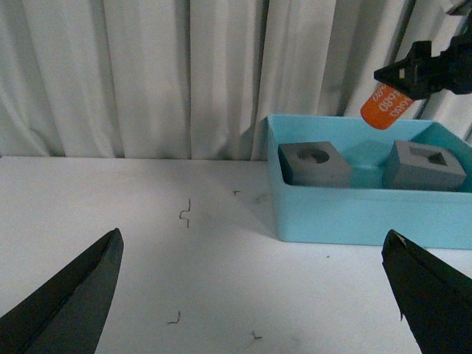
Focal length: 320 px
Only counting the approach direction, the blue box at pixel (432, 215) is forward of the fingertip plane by 250 mm.
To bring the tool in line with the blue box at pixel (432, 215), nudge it right.
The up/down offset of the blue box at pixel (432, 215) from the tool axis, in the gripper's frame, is 195 mm down.
